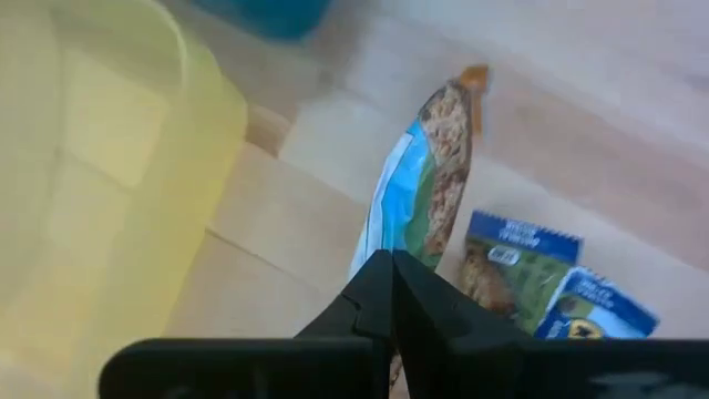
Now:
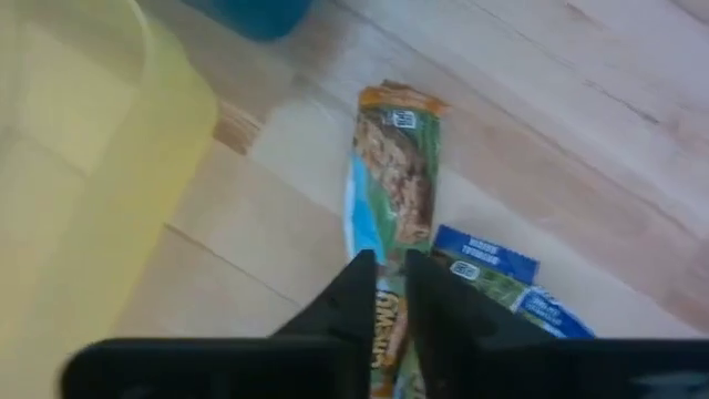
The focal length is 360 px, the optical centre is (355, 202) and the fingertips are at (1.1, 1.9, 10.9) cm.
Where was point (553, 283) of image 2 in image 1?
[601, 261]
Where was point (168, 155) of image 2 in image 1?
[204, 162]
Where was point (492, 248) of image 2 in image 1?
[530, 231]
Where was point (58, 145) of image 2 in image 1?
[102, 162]
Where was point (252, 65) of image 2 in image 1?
[274, 66]
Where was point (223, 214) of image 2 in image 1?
[258, 215]
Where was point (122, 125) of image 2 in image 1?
[160, 138]
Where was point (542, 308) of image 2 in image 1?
[590, 290]
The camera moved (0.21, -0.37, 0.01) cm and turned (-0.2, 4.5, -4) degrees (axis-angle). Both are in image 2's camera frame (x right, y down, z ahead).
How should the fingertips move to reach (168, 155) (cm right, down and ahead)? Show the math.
Match in image 1: (204, 162)
Lens distortion: small
With the camera's turn undone = (204, 162) rotated by (0.2, -4.5, 4) degrees = (173, 147)
Parallax in y = 147 − 155 = -8 px, too small to triangulate
Estimated depth ≈ 16.0 cm
Right of the camera = (x − centre x) × depth / focal length = (168 − 355) × 16.0 / 360 = -8.3 cm
Down from the camera = (y − centre y) × depth / focal length = (155 − 202) × 16.0 / 360 = -2.1 cm
Offset = (right, down, depth) − fingertips = (-8.3, -2.1, 16.0) − (1.1, 1.9, 10.9) = (-9.4, -4.0, 5.1) cm
Would the fingertips close on that exact spot? no
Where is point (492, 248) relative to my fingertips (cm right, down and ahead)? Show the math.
Match in image 1: (530, 231)
Lens distortion: small
With the camera's turn undone = (530, 231) rotated by (0.2, -4.5, 4) degrees = (494, 240)
Parallax in y = 240 − 248 = -8 px, too small to triangulate
Estimated depth ≈ 15.3 cm
Right of the camera = (x − centre x) × depth / focal length = (492 − 355) × 15.3 / 360 = 5.8 cm
Down from the camera = (y − centre y) × depth / focal length = (248 − 202) × 15.3 / 360 = 2.0 cm
Offset = (right, down, depth) − fingertips = (5.8, 2.0, 15.3) − (1.1, 1.9, 10.9) = (4.7, 0.1, 4.4) cm
Would the fingertips close on that exact spot? no
